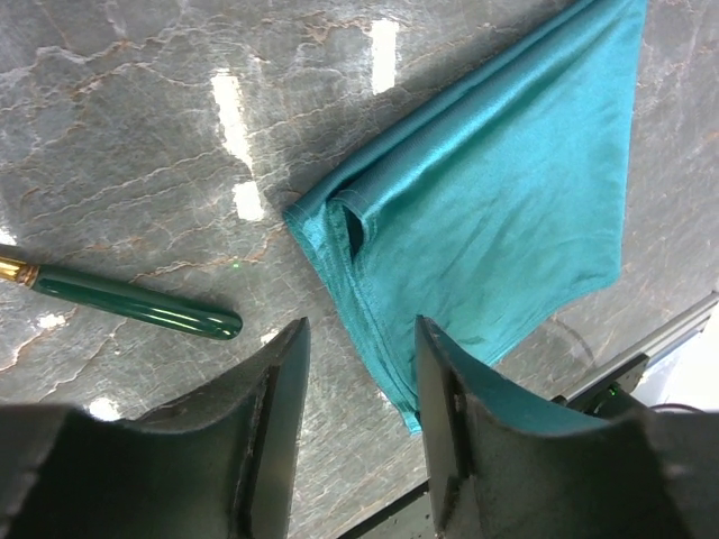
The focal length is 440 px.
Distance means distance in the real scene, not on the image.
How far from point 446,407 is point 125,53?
146 mm

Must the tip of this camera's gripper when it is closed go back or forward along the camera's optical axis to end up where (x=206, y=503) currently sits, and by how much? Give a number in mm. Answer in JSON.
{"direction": "back", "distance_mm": 92}

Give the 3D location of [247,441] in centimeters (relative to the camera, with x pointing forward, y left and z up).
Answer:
(6.7, 1.8, -2.6)

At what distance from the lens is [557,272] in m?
0.362

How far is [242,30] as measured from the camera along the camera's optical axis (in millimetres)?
156

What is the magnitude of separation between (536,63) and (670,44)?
6.38 inches

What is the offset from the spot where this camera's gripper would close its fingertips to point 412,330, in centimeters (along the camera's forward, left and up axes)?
(13.9, -3.2, -2.0)

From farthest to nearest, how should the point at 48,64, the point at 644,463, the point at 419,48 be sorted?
the point at 419,48
the point at 48,64
the point at 644,463

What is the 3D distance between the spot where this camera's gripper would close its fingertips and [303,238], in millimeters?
64

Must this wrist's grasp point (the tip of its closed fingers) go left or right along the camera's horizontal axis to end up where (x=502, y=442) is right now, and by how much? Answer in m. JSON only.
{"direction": "right", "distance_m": 0.018}

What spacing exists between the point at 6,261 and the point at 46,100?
0.055 meters

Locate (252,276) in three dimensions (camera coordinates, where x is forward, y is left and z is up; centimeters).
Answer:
(20.7, 5.3, -0.3)

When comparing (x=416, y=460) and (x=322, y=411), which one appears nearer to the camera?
(x=322, y=411)

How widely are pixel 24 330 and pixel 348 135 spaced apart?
15.1cm

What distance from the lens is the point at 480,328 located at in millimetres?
333

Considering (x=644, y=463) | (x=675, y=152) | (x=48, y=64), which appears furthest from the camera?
(x=675, y=152)

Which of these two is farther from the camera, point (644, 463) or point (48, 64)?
point (48, 64)

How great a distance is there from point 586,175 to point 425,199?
15.1 cm

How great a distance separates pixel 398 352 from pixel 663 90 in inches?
10.92

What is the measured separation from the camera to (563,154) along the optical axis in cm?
28.8

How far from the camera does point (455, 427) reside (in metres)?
0.078

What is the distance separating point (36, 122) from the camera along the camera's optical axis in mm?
137

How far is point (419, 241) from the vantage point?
255mm

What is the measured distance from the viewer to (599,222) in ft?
1.167

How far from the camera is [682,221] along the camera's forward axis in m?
0.466

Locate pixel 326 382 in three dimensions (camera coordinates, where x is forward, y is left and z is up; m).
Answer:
(0.271, 0.024, -0.068)

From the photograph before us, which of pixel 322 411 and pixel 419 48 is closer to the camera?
pixel 419 48
